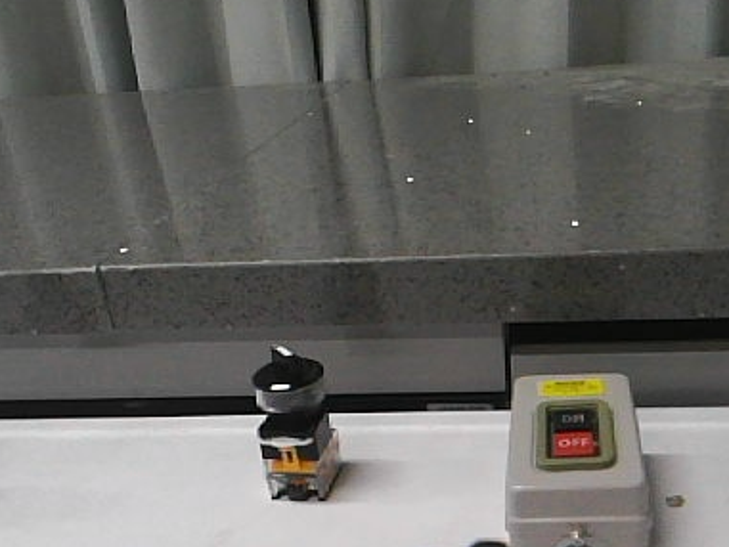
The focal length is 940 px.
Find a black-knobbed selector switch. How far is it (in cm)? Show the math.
Position in the image: (289, 427)
Endpoints: (286, 347), (305, 499)
Apparent size = sqrt((305 - 286)^2 + (499 - 347)^2) = 153 px
Actual size ≈ 7.7 cm
Depth = focal length * actual size / apparent size = 940 * 7.7 / 153 = 47.3 cm
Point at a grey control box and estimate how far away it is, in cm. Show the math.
Position in the image: (576, 475)
Endpoints: (506, 478), (649, 478)
Apparent size = 649 - 506 = 143 px
Actual size ≈ 5.8 cm
Depth = focal length * actual size / apparent size = 940 * 5.8 / 143 = 38.1 cm
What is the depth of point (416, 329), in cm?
53.0
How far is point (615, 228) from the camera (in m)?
0.524
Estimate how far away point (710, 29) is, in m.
1.057
